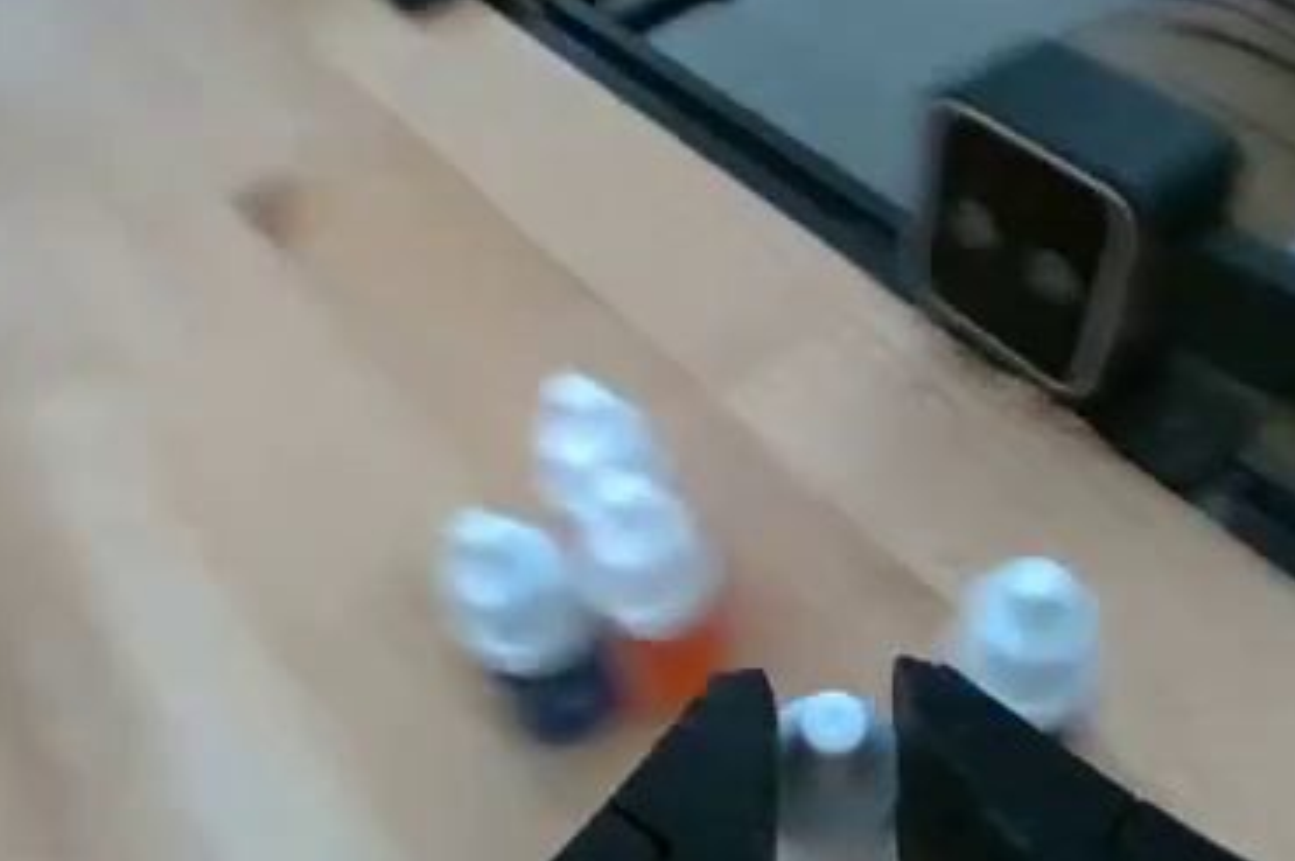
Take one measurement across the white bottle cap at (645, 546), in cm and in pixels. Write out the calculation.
Real size ~ 1.9 cm
Endpoints: (591, 602), (685, 507)
Apparent size = sqrt((685 - 591)**2 + (602 - 507)**2) = 134 px
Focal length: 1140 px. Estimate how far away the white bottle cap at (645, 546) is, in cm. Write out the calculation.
Distance from the camera = focal length * real size / apparent size = 1140 * 1.9 / 134 = 16.2 cm
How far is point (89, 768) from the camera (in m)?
0.194
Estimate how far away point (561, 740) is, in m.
0.180
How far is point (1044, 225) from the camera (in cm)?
18.3
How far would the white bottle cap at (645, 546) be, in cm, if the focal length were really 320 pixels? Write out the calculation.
Distance from the camera = focal length * real size / apparent size = 320 * 1.9 / 134 = 4.5 cm
